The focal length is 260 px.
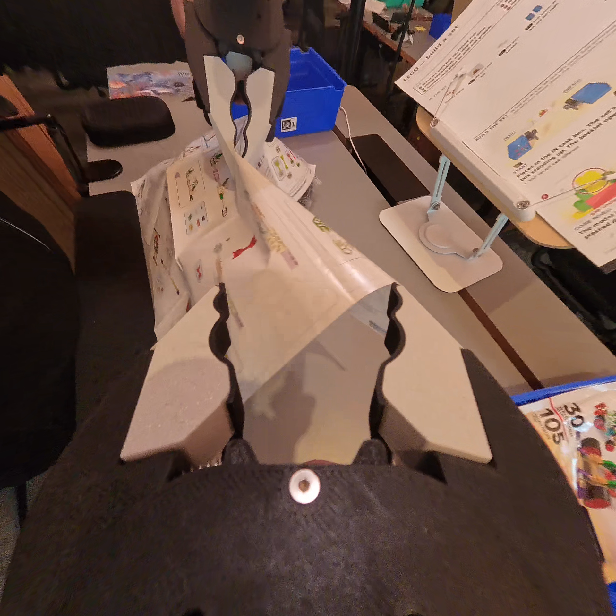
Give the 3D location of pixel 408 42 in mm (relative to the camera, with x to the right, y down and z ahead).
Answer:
(748, -1981, 1928)

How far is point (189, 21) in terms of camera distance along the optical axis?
8.32 inches

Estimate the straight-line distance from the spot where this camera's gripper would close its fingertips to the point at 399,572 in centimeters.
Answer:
12.6

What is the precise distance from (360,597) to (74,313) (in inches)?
18.23

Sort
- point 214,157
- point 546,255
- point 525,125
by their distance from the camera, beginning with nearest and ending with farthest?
point 214,157
point 525,125
point 546,255

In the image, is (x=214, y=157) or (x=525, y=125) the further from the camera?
(x=525, y=125)

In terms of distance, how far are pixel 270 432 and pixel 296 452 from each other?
4.1 centimetres

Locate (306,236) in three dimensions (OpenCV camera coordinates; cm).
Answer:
(-0.1, -4.1, 14.8)

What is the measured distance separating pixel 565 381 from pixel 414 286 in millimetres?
266

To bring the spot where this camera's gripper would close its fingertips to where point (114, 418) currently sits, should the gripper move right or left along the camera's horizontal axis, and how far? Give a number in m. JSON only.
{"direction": "left", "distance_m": 0.049}

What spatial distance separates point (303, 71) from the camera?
0.716 meters

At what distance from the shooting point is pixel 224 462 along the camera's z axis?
0.064 meters

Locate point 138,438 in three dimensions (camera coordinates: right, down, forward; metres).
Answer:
(-0.040, 0.031, 0.061)

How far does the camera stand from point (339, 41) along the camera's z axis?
2.245 m

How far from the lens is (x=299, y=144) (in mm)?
650

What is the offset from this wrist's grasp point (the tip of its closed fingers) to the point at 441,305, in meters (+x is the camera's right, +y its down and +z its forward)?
(0.233, 0.010, 0.300)

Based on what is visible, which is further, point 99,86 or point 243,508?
point 99,86

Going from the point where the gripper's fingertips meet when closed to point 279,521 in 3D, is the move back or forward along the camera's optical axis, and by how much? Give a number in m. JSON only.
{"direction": "back", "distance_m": 0.108}

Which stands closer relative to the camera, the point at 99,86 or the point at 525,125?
the point at 525,125

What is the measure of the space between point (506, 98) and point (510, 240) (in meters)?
2.071

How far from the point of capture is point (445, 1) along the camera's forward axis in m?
2.959

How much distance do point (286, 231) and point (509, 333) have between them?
0.460 meters

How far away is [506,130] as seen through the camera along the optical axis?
1.150ft

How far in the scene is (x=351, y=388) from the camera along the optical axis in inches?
14.66

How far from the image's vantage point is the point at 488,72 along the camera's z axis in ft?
1.238

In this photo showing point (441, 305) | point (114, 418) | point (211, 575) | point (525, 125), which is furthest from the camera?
point (441, 305)

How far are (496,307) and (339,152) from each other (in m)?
0.500
